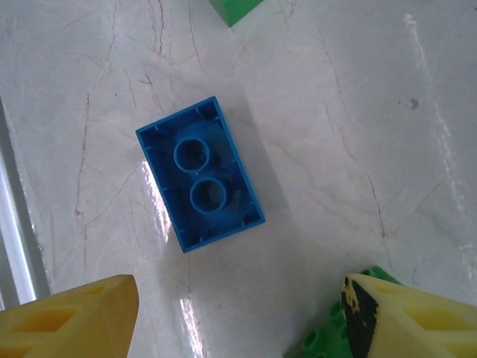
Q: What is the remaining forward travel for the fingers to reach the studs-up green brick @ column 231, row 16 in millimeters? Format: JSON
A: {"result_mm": 68}
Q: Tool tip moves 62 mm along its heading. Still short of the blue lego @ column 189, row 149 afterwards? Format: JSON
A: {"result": false}
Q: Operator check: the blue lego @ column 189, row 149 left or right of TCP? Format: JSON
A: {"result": "left"}
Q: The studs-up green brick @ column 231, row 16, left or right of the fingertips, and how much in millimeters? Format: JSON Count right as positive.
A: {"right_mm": -3}
